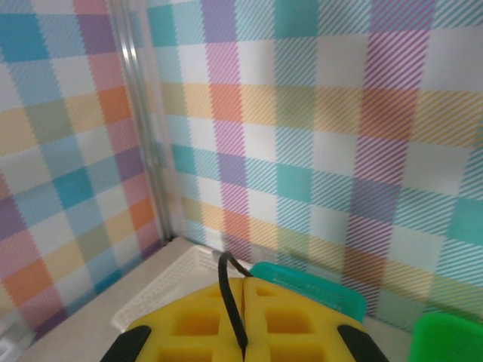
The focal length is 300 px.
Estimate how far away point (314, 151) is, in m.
0.625
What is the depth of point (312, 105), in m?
0.587
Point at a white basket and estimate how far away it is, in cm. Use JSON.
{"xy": [193, 271], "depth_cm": 85.1}
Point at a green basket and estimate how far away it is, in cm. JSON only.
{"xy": [445, 337], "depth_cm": 56.7}
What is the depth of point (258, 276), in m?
0.711
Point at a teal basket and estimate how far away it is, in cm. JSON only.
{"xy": [330, 294], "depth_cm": 65.2}
